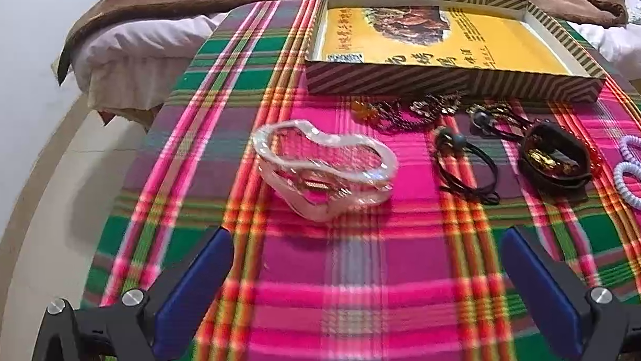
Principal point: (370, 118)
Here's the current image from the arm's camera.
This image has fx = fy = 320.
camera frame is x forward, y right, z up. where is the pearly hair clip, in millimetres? (180, -25, -23)
